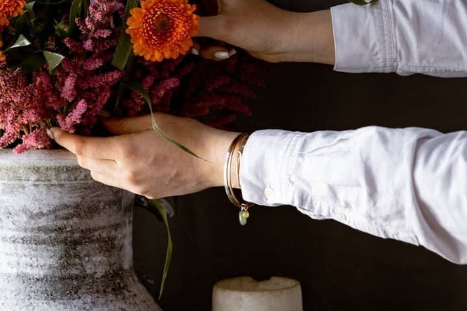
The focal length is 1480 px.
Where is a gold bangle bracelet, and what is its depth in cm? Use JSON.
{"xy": [227, 167], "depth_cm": 134.6}
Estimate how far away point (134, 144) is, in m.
1.344
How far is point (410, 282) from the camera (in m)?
1.628
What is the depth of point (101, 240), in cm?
142.4
